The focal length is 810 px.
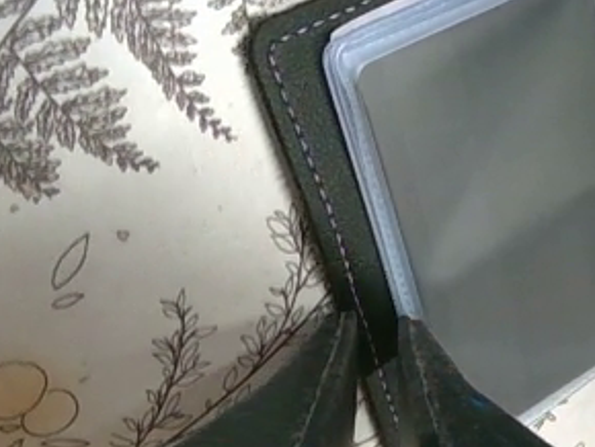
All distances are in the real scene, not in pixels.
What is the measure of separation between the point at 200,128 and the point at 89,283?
0.03 metres

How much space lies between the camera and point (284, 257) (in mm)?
141

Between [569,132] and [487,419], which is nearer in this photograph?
[487,419]

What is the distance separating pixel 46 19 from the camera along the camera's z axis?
4.43 inches

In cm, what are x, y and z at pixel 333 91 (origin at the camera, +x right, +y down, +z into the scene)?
(0.6, -2.1, 13.0)

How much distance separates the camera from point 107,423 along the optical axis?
136mm

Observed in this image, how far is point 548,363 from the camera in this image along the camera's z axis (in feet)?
0.55

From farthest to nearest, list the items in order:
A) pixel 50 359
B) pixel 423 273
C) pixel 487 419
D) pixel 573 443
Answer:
pixel 573 443, pixel 423 273, pixel 50 359, pixel 487 419

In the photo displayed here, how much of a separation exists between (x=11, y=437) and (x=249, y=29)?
0.07m

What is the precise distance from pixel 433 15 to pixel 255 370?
69 millimetres

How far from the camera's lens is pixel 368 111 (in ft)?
0.44

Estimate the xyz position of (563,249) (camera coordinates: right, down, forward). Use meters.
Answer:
(0.054, 0.005, 0.159)

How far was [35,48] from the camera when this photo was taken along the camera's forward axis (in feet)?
0.37

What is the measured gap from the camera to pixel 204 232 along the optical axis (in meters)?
0.13

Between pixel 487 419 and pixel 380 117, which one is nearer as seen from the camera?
pixel 487 419

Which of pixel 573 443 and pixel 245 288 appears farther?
pixel 573 443

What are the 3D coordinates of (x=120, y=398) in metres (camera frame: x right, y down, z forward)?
(-0.029, 0.029, 0.136)

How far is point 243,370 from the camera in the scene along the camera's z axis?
14.4 cm

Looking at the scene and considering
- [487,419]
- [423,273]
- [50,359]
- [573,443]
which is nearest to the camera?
[487,419]

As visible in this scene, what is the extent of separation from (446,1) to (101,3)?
5.6 centimetres

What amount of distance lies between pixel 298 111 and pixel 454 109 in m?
0.03

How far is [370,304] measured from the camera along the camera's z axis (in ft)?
0.48
